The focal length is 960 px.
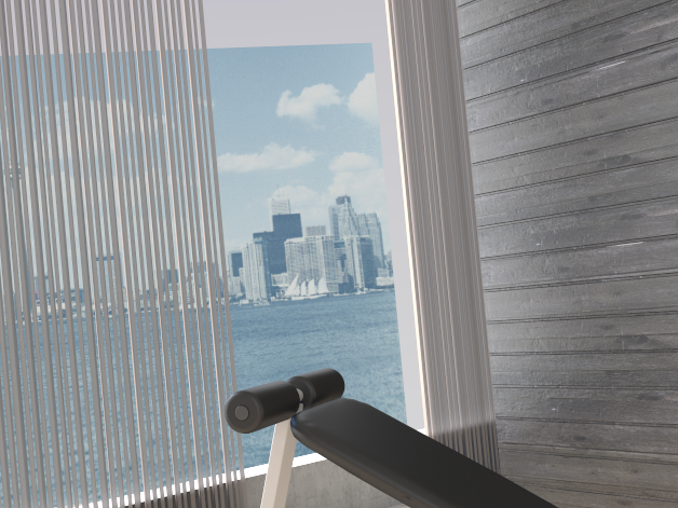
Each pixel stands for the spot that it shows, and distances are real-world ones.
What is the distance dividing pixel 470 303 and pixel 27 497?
2100 mm

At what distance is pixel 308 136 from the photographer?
109 feet

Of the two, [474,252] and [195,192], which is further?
[474,252]

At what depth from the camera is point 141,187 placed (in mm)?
3424

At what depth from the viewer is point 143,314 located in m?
32.2

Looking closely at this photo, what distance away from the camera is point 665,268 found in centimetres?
310

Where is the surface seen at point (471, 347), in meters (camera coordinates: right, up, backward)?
(0.60, -0.43, -4.34)

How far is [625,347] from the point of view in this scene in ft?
10.6

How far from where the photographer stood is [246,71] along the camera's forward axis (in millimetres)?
33184

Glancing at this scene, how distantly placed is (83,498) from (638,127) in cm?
221

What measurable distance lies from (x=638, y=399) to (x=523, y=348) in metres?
0.54

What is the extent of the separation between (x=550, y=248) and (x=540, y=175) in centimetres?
28

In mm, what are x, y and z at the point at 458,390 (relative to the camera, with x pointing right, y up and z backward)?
(541, -622, -4301)

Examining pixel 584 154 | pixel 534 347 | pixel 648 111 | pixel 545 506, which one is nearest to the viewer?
pixel 545 506

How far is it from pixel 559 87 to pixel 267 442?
3009 centimetres

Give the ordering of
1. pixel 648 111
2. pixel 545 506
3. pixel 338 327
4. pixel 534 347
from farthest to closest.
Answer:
pixel 338 327
pixel 534 347
pixel 648 111
pixel 545 506

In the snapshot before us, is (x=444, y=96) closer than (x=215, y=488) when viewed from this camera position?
No

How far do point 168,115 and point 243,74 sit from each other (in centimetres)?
3026

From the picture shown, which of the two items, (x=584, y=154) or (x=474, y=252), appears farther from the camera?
(x=474, y=252)

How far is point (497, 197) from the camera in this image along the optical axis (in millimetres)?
3687

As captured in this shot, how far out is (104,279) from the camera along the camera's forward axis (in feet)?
10.8

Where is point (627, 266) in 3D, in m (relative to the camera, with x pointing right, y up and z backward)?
(0.99, -0.04, -3.22)

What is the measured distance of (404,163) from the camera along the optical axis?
419 cm
